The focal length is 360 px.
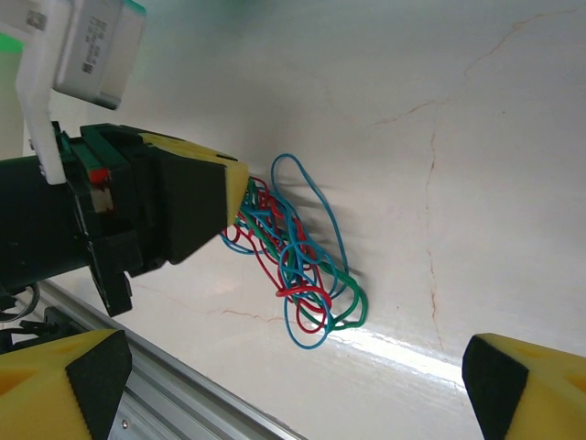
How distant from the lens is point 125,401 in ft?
1.30

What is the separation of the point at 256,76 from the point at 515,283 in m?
0.22

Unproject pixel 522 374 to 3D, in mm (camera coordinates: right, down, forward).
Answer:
(47, 31, 72)

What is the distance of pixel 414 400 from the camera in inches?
8.09

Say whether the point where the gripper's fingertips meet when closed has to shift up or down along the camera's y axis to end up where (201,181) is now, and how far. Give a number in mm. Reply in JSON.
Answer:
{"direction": "up", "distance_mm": 53}

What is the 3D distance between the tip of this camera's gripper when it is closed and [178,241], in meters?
0.11

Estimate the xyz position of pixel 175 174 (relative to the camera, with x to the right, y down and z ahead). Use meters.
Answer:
(-0.054, -0.021, 0.167)

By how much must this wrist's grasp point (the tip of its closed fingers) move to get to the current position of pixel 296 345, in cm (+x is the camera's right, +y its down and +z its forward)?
(0.2, 5.5, 16.2)

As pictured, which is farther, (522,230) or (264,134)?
(264,134)

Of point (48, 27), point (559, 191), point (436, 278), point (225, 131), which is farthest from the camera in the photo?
point (225, 131)

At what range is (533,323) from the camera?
0.17m

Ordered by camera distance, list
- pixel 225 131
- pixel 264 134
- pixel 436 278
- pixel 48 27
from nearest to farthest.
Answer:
1. pixel 48 27
2. pixel 436 278
3. pixel 264 134
4. pixel 225 131

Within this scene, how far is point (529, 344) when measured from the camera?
0.272ft

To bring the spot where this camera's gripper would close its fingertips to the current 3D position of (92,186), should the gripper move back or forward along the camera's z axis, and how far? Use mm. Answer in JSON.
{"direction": "forward", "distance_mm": 48}

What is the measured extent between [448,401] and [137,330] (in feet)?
1.03

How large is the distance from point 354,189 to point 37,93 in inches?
6.56

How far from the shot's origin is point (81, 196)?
136 mm

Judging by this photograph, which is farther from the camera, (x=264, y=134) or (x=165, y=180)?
(x=264, y=134)

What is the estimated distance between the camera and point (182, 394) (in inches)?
13.23

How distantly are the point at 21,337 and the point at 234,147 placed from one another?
1.362 feet

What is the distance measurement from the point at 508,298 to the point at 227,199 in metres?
0.15

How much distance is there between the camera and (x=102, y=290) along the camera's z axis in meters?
0.15

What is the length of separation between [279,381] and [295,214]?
12.5 centimetres

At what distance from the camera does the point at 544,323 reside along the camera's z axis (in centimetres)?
16.8

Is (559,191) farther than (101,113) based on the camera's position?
No

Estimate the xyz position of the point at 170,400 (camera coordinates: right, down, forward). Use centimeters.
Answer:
(-11.8, 17.6, 34.9)

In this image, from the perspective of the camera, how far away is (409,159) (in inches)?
8.11
